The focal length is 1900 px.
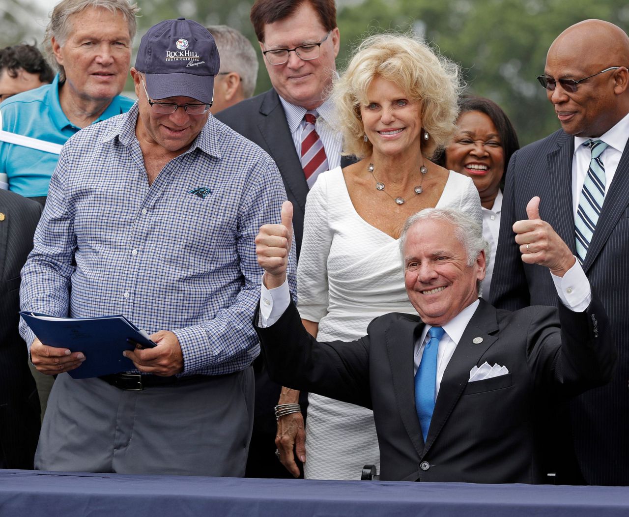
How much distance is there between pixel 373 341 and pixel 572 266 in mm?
1152

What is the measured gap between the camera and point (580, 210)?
23.6ft

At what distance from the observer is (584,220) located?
7121 mm

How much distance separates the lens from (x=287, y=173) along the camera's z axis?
8.41m

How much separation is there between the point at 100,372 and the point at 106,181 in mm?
760

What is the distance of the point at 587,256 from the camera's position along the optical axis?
271 inches

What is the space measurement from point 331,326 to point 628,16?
6812 cm

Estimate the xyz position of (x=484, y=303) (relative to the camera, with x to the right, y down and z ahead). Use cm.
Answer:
(60, 16, 668)

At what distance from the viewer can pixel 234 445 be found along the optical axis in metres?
6.75

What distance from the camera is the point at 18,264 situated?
285 inches

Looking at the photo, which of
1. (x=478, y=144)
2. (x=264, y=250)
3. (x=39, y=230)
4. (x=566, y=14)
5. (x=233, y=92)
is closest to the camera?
(x=264, y=250)

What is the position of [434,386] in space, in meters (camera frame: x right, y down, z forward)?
(0.40, 0.42, 6.32)

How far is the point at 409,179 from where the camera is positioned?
25.4ft

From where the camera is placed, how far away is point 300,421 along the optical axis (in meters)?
7.60

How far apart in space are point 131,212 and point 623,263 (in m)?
1.75

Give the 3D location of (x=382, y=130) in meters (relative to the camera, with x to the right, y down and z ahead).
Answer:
(0.27, -0.51, 7.59)

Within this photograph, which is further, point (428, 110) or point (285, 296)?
point (428, 110)

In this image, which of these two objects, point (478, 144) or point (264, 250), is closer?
point (264, 250)

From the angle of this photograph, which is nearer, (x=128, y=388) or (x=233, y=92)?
(x=128, y=388)

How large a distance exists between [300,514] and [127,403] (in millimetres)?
2194

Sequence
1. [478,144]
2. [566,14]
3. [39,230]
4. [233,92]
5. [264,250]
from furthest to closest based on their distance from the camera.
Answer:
[566,14]
[233,92]
[478,144]
[39,230]
[264,250]

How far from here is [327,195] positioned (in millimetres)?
7617

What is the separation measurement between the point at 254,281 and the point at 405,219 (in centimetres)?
92
